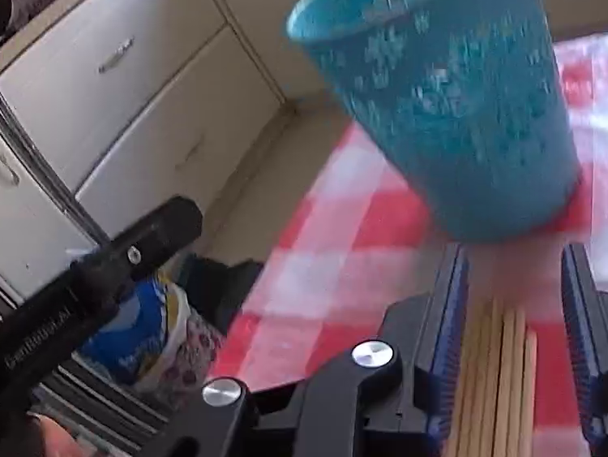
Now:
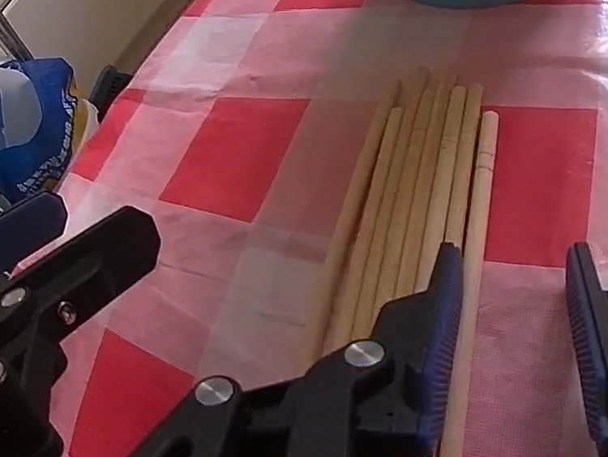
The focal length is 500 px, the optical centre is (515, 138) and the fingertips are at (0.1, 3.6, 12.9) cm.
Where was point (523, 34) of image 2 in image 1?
[537, 264]
